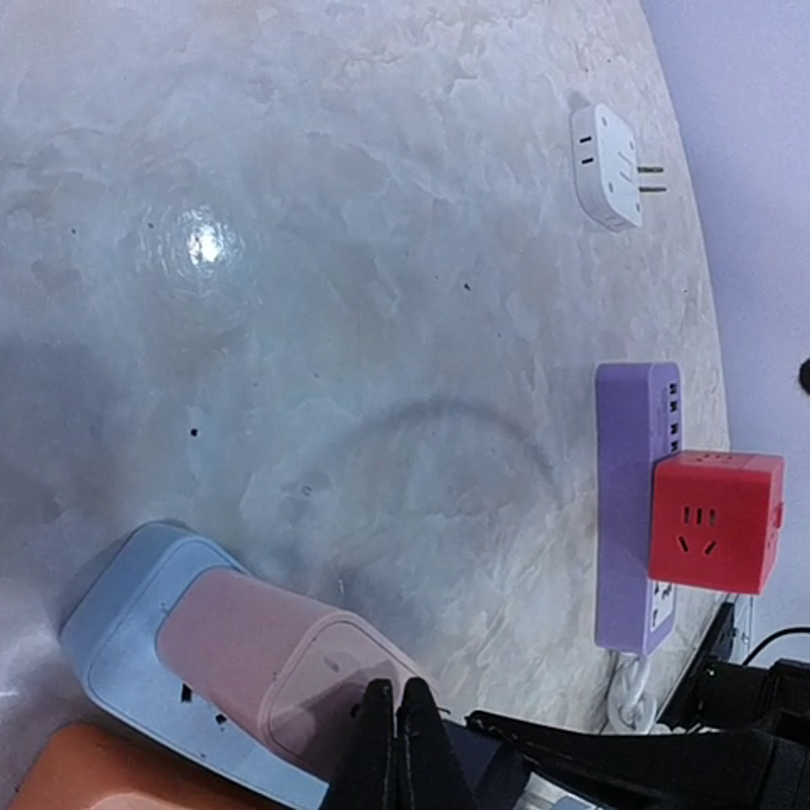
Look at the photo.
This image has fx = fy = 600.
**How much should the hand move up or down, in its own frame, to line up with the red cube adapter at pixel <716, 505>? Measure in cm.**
Go 6.1 cm down.

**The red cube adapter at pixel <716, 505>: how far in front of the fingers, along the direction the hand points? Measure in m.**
Looks like 0.135 m.

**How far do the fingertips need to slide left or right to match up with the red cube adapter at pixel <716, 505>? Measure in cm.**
About 15.1 cm to the right.

